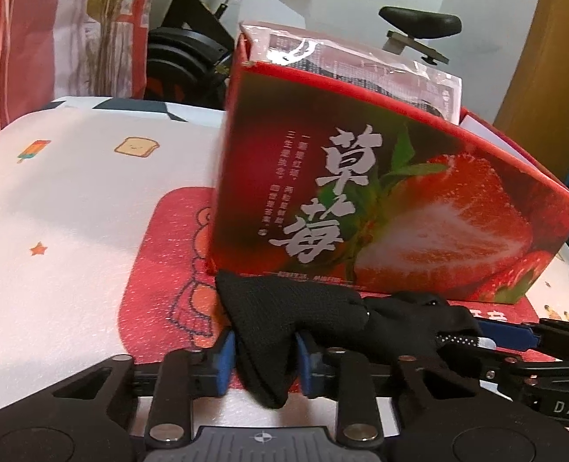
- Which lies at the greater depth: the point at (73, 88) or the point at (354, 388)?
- The point at (73, 88)
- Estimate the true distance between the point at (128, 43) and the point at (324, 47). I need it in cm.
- About 51.7 centimetres
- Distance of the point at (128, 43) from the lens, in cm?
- About 58.3 centimetres
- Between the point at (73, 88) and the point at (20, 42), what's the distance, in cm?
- About 17.9 centimetres
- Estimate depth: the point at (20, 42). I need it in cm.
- About 26.7 centimetres
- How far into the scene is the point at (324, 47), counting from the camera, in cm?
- About 31.1 centimetres
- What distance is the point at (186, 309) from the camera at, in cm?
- About 18.3 centimetres
